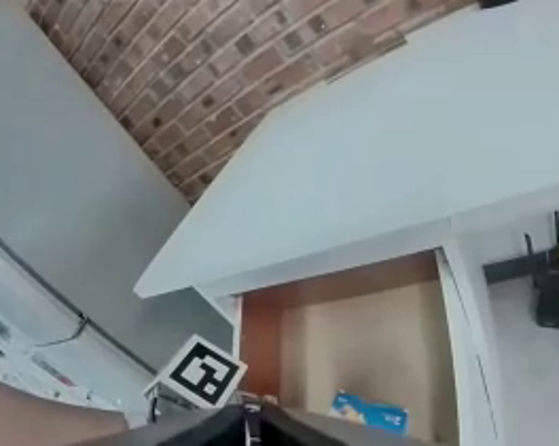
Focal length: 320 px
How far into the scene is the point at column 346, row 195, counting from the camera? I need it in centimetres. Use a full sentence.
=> Along the camera's viewing axis, the point at column 346, row 195 is 26.5 cm out.
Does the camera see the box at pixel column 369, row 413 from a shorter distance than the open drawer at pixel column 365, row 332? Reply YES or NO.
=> YES
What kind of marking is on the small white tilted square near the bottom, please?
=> A black-and-white square fiducial marker
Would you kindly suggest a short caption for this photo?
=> Open drawer beneath a white tabletop
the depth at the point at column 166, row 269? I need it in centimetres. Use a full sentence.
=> From where the picture was taken, the point at column 166, row 269 is about 37.3 cm away.
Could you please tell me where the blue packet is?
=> Inside the open drawer
